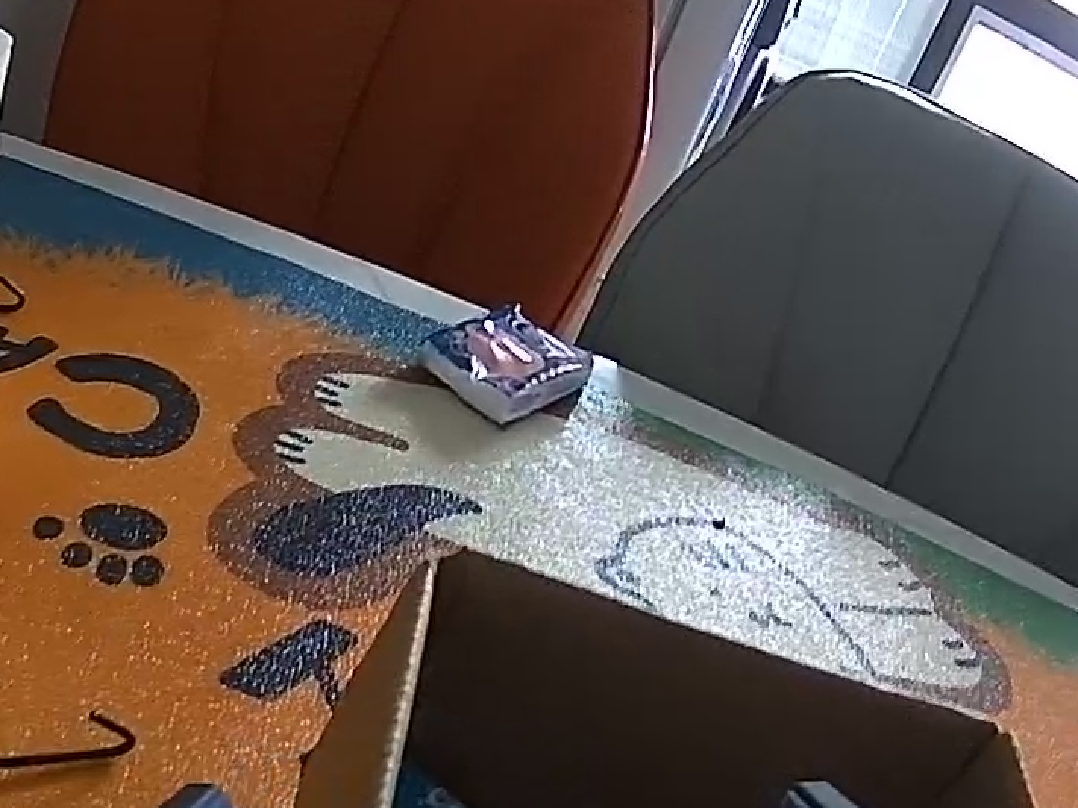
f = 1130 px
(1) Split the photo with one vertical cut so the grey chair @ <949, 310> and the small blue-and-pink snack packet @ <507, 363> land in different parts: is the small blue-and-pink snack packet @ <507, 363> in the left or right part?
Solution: left
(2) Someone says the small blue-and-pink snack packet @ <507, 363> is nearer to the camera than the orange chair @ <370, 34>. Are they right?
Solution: yes
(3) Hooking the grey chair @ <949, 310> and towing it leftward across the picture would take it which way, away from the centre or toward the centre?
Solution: toward the centre
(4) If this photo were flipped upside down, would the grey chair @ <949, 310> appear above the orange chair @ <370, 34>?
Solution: yes
